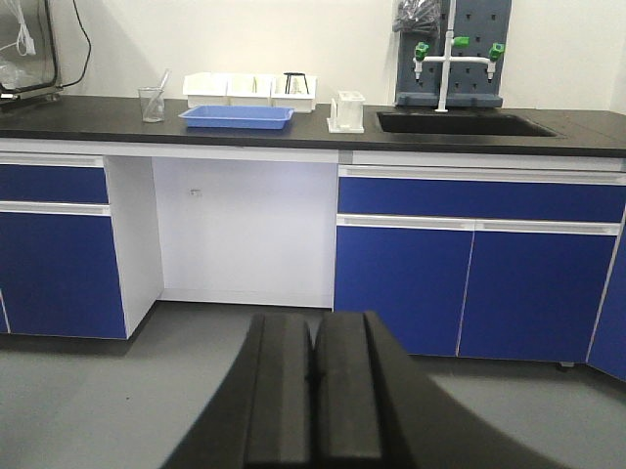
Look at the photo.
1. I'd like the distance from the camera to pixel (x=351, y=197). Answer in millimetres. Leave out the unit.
1363
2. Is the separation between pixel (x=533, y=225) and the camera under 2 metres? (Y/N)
Y
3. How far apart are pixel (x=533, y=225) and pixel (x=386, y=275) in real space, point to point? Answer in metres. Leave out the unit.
0.43
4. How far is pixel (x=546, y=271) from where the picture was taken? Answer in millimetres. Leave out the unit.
1396
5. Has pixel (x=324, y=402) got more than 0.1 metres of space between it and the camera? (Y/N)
N
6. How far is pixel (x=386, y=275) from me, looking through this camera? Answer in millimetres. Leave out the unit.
1438
